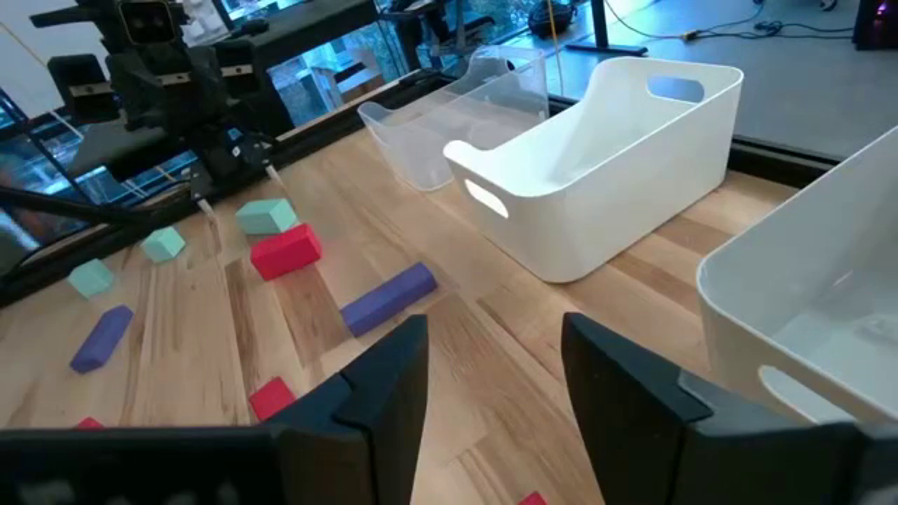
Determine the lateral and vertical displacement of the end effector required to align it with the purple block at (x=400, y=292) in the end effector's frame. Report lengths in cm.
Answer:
It's 5.5 cm to the left and 9.6 cm down.
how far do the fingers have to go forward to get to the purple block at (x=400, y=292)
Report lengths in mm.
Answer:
Still 223 mm.
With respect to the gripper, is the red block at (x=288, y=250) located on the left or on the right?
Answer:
Easy: left.
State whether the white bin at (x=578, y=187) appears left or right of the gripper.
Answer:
Looks like right.
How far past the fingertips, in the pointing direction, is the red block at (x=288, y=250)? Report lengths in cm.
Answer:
Around 31.7 cm forward.
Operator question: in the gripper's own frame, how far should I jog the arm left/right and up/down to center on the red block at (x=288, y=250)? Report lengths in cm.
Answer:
In the gripper's own frame, pointing the fingers straight at the red block at (x=288, y=250) calls for a shift of 17.5 cm to the left and 9.6 cm down.
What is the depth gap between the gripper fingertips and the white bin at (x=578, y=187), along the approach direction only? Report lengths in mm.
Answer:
I'd say 173 mm.
